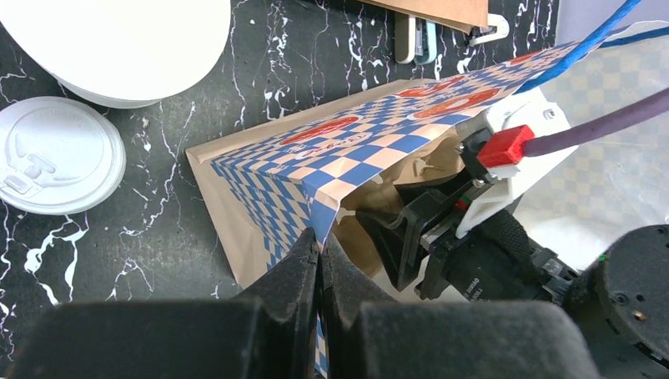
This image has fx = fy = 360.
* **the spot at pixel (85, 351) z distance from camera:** 1.2 in.
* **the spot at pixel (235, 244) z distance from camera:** 13.5 in.
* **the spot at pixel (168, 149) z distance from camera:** 13.2 in.
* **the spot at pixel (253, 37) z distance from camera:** 14.4 in.
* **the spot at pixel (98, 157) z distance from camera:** 10.7 in.
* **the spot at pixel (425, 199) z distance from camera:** 8.6 in.
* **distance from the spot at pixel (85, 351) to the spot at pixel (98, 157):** 11.5 in.
